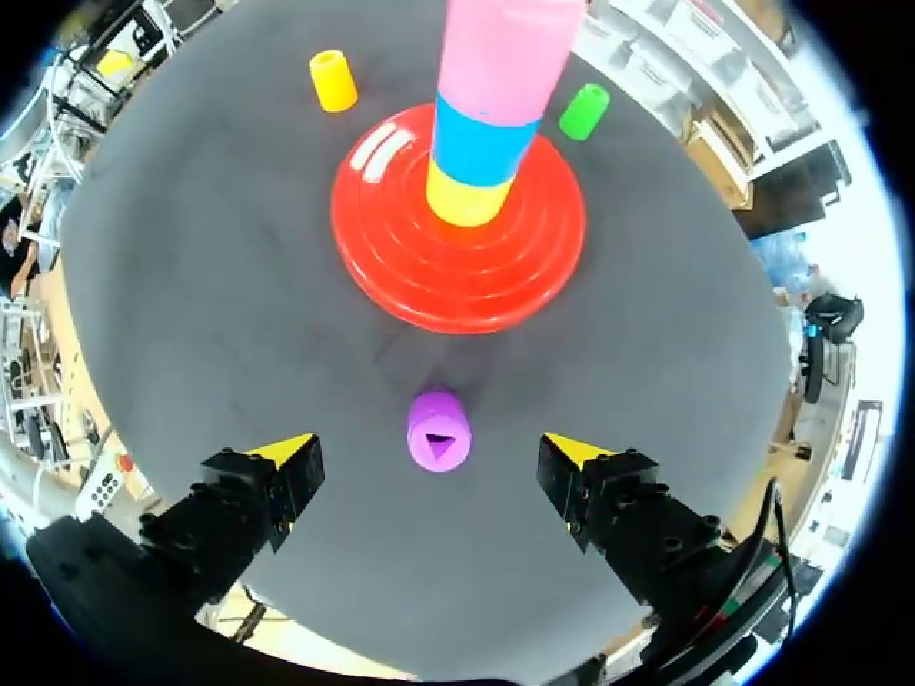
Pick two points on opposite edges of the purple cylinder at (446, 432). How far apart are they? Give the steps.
Real span ≈ 2.9 cm
Endpoints: (408, 432), (469, 432)
Span in pixels = 469 − 408 = 61 px
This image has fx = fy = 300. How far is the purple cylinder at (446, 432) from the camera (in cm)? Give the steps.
Depth = focal length × real span ÷ span in pixels = 300 × 2.9 ÷ 61 = 14.3 cm
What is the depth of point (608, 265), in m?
0.199
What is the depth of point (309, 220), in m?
0.190
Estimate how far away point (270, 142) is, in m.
0.188
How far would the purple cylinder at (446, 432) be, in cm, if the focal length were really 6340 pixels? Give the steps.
Depth = focal length × real span ÷ span in pixels = 6340 × 2.9 ÷ 61 = 301.4 cm
